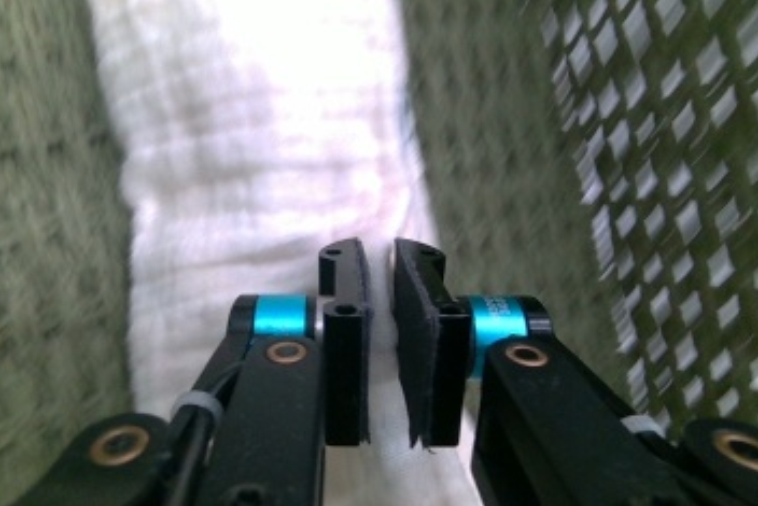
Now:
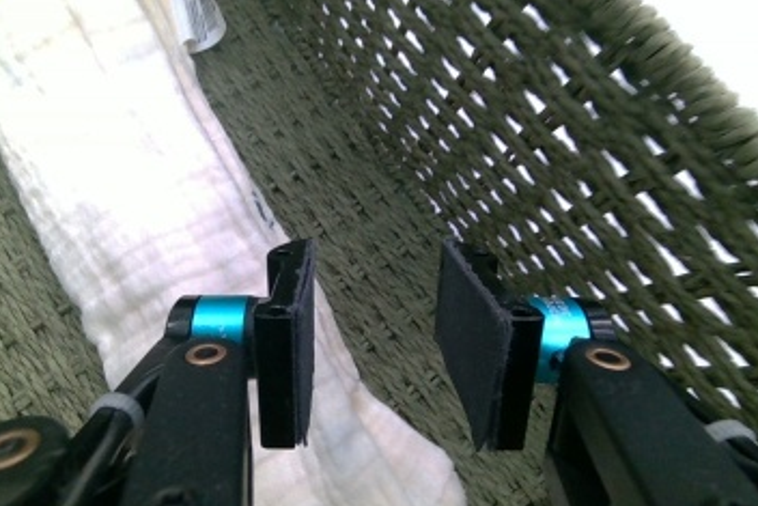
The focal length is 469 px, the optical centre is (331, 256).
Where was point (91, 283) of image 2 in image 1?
[154, 122]
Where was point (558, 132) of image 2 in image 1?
out of view
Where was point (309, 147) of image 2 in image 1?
[477, 43]
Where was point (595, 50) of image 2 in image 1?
out of view
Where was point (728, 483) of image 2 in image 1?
on the gripper
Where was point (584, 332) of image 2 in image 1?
on the gripper
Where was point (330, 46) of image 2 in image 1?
out of view
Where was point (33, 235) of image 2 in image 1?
[74, 18]
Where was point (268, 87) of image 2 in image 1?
out of view
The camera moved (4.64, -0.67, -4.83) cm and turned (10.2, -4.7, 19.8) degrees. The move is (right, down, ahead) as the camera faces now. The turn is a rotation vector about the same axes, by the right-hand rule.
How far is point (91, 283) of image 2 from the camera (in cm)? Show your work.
Match in image 1: (154, 122)
Lens distortion: small
Without the rotation = (154, 122) rotated by (-10.2, 4.7, -19.8) degrees = (181, 267)
Parallax in x = 181 - 91 = 90 px
Pixels from centre = 181 - 331 = -150 px
Depth = (focal length × move right - pixels from centre × move ahead) / parallax = (469 × 4.64 - (-150) × (-4.83)) / 90 = (2176.16 - 724.5) / 90 = 1451.66 / 90 = 16.1 cm
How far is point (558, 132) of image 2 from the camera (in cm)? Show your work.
Match in image 1: out of view, so can't triangulate
Estimated depth ≈ 11.9 cm
